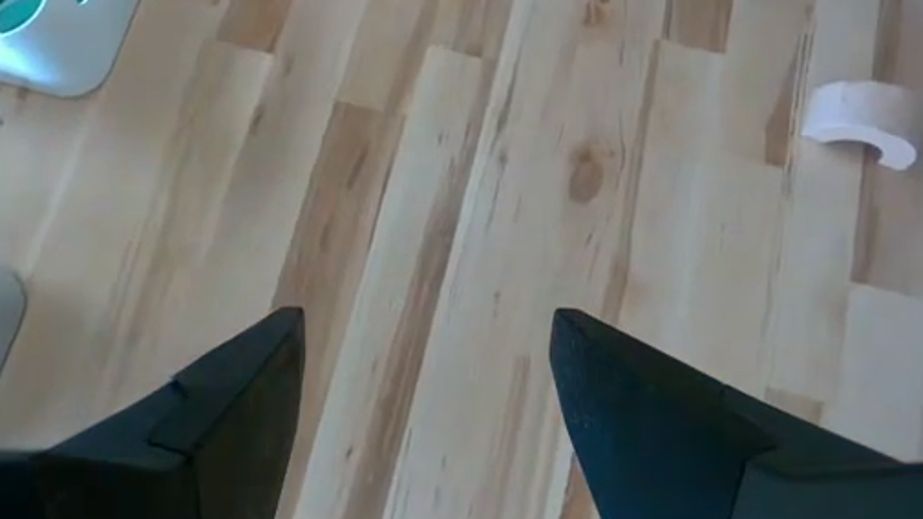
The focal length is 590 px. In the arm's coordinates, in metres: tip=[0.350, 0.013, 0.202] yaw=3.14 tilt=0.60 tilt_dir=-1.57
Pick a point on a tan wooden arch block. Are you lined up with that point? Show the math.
Tan wooden arch block: pixel (861, 119)
Where the gripper would land if it went straight down: (408, 372)
Gap right in the image ≈ 0.251 m
Gap up in the image ≈ 0.132 m
Image right, in the arm's axes = (cos(yaw), sin(yaw)) = (cos(3.14), sin(3.14)) = (-1.000, 0.002)
Image up, in the arm's axes = (-sin(yaw), cos(yaw)) = (-0.002, -1.000)
Move = gap right × image right + gap up × image up = 0.251 × (-1.000, 0.002) + 0.132 × (-0.002, -1.000) = (-0.251, -0.131) m
New position = tip + move = (0.350, 0.013) + (-0.251, -0.131) = (0.099, -0.118) m
Length of the move = √((-0.251)² + (-0.131)²) = 0.283 m
Lined up (within 0.02 m)? 0.283 ≥ 0.02, so no
